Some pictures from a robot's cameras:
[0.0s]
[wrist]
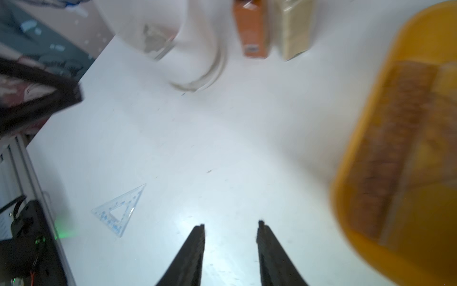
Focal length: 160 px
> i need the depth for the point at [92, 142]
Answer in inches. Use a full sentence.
The camera sees the point at [92, 142] at a depth of 13.4 inches.
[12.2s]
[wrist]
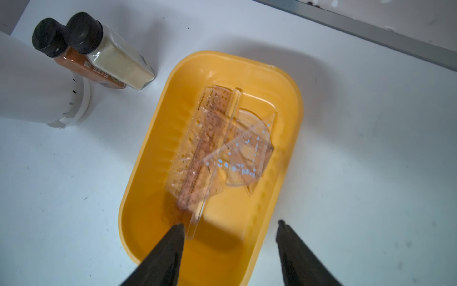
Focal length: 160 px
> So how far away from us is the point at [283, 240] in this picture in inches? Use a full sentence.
In camera coordinates, the point at [283, 240] has a depth of 3.4 inches.
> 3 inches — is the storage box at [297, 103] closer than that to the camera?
no
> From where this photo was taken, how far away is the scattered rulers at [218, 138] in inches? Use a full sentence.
The range from the camera to the scattered rulers at [218, 138] is 9.1 inches.
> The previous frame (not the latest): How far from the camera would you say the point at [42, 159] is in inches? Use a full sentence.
Judging by eye, the point at [42, 159] is 14.7 inches from the camera.
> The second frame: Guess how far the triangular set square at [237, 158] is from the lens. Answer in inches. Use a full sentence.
The camera sees the triangular set square at [237, 158] at a depth of 8.9 inches.
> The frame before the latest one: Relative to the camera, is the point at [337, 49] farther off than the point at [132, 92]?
no
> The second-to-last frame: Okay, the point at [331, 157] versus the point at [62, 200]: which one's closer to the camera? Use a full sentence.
Looking at the point at [331, 157] and the point at [62, 200], what sits nearer the lens is the point at [331, 157].
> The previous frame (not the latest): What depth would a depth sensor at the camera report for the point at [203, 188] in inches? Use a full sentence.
The point at [203, 188] lies at roughly 9.6 inches from the camera.
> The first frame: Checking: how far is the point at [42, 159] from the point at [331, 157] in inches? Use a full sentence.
Going straight from the point at [42, 159] to the point at [331, 157] covers 23.3 inches.
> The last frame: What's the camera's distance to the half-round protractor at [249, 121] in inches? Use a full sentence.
The half-round protractor at [249, 121] sits 9.0 inches from the camera.
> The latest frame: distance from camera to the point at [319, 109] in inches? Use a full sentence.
The range from the camera to the point at [319, 109] is 8.5 inches.
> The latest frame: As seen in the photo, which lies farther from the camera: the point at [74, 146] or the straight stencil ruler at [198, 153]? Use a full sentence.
In terms of distance to the camera, between the point at [74, 146] and the straight stencil ruler at [198, 153] the larger belongs to the point at [74, 146].
